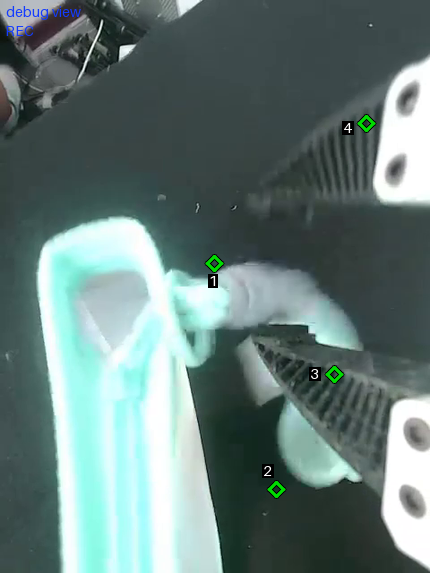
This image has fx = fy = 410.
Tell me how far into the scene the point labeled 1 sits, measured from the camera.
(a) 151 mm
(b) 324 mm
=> (b) 324 mm
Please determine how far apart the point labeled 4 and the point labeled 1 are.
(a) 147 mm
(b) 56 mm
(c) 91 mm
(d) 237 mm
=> (d) 237 mm
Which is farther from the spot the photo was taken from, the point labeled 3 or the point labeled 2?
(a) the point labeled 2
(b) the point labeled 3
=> (a) the point labeled 2
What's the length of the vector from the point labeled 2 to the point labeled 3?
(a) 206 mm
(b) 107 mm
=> (a) 206 mm
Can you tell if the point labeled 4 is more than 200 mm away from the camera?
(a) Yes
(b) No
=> (b) No
